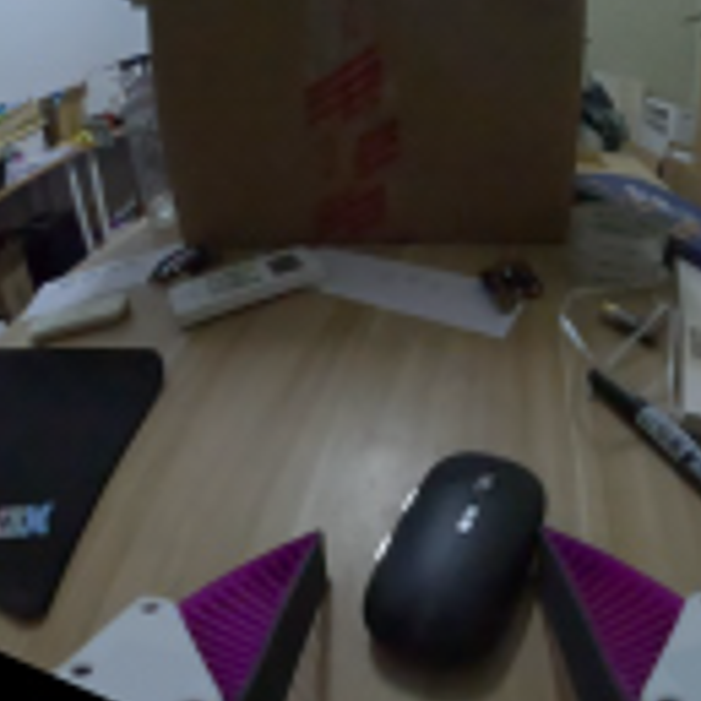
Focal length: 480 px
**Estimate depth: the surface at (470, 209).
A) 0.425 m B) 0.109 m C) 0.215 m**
A) 0.425 m

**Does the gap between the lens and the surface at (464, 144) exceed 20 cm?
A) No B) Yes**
B) Yes

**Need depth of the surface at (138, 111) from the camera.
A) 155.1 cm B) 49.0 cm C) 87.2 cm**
B) 49.0 cm

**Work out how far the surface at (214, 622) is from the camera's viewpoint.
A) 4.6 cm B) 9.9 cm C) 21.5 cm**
B) 9.9 cm

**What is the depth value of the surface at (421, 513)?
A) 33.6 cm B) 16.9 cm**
B) 16.9 cm

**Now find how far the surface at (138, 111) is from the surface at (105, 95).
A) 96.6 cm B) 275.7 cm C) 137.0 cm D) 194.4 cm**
B) 275.7 cm

